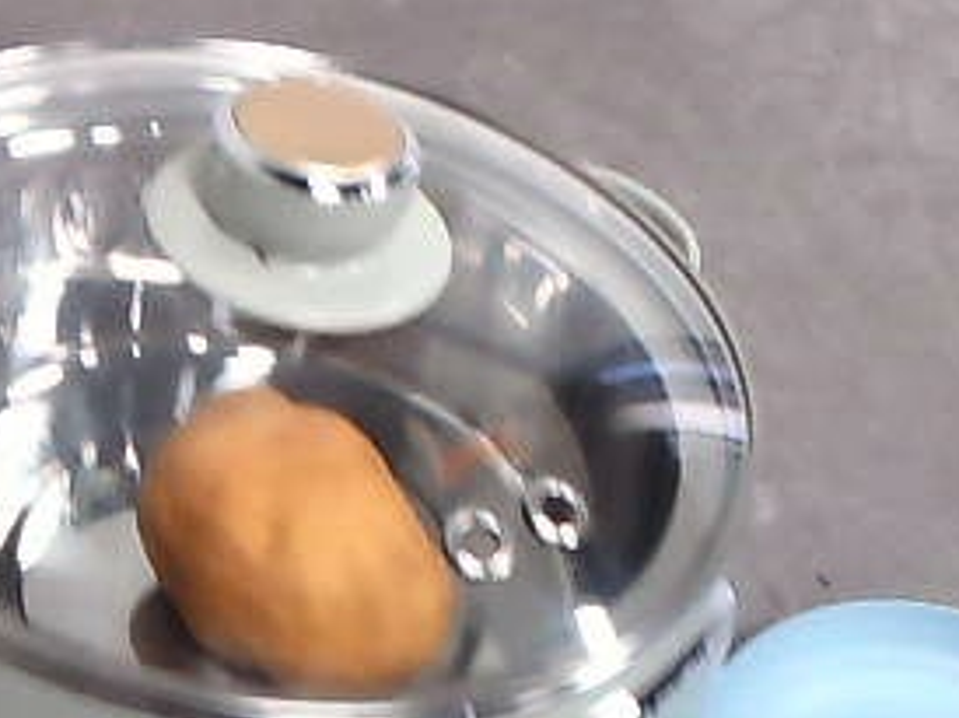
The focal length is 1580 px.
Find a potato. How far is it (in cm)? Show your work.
Location: (288, 548)
Edge pixels: (182, 617), (398, 487)
Size in the image = √((398 - 182)² + (617 - 487)²) = 252 px
Physical size ≈ 6.4 cm
Distance = focal length · physical size / size in the image = 1580 · 6.4 / 252 = 40.1 cm
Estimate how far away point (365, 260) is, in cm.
35.8
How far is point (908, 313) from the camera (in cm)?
71.6
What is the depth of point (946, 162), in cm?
82.5
